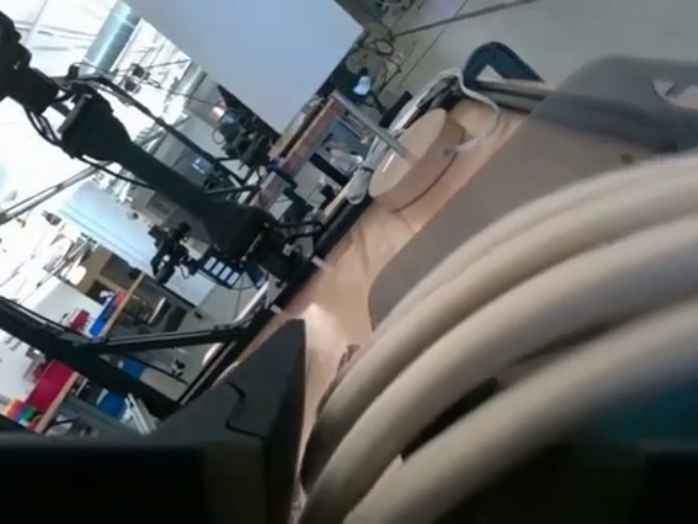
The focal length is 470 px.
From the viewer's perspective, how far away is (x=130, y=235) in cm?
472.0

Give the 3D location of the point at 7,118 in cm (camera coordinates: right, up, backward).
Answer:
(-326.1, 137.3, -416.4)

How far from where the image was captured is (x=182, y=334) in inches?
31.22

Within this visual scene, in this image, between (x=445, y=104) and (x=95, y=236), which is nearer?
(x=445, y=104)

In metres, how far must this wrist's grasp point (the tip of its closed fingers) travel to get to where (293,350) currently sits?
0.03

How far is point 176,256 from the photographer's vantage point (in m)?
2.10

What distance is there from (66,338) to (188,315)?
18.361 ft

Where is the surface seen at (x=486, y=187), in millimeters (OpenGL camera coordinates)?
(86, 47, -305)

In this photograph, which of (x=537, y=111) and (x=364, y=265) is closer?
(x=537, y=111)

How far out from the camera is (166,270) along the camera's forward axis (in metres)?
1.99

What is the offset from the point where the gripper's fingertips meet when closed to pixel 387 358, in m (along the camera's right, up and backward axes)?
(0.006, 0.003, 0.035)

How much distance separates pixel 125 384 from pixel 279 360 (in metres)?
0.85

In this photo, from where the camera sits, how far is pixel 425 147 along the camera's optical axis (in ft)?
1.86

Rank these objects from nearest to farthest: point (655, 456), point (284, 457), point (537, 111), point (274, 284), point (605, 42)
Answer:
point (655, 456)
point (284, 457)
point (537, 111)
point (274, 284)
point (605, 42)

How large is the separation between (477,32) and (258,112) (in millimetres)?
3736

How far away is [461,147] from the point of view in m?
0.55

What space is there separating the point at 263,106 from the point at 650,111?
390 millimetres

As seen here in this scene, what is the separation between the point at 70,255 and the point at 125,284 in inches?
26.10

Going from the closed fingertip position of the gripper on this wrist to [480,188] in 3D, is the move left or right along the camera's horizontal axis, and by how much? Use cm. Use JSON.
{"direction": "right", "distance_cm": 8.2}

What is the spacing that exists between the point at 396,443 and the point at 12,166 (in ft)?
17.57

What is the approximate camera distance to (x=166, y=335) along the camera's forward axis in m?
0.79

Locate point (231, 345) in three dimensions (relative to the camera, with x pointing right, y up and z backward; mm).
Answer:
(-206, -146, -807)

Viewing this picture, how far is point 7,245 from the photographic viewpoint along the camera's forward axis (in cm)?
421.3

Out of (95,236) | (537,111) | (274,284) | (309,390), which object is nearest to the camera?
(537,111)

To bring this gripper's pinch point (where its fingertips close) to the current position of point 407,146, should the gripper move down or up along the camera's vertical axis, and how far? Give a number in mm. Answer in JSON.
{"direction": "up", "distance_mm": 167}

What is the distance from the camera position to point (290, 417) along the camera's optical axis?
77 mm

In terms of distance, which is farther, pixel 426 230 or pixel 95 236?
pixel 95 236
